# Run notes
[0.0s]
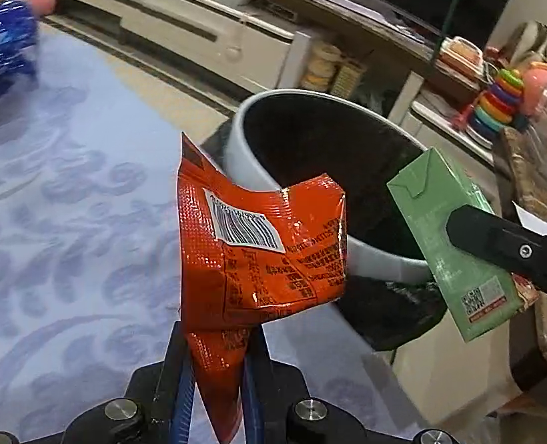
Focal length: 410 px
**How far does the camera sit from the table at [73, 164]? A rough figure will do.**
approximately 223 mm

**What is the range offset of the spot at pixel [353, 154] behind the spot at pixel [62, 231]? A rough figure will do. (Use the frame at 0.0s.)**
approximately 203 mm

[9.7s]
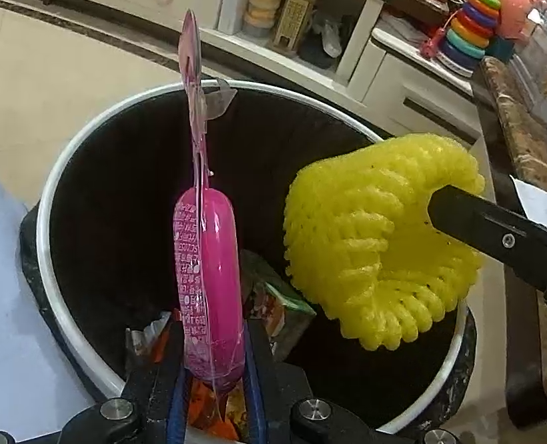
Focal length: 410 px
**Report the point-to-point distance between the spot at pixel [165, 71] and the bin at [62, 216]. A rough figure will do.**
approximately 1044 mm

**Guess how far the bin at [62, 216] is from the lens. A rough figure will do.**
approximately 152 mm

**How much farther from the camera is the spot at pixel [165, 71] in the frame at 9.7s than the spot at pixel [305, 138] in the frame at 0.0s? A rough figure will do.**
700 mm

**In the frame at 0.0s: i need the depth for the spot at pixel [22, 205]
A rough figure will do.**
approximately 191 mm

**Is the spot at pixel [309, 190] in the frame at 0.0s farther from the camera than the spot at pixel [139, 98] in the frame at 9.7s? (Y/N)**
N

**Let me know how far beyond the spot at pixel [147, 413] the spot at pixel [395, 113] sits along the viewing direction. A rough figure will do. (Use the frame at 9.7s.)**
approximately 943 mm

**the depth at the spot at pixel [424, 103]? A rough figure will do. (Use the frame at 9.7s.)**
approximately 961 mm

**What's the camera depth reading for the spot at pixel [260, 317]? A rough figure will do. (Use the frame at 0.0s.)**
approximately 92 mm

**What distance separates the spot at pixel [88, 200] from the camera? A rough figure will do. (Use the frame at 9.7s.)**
approximately 177 mm

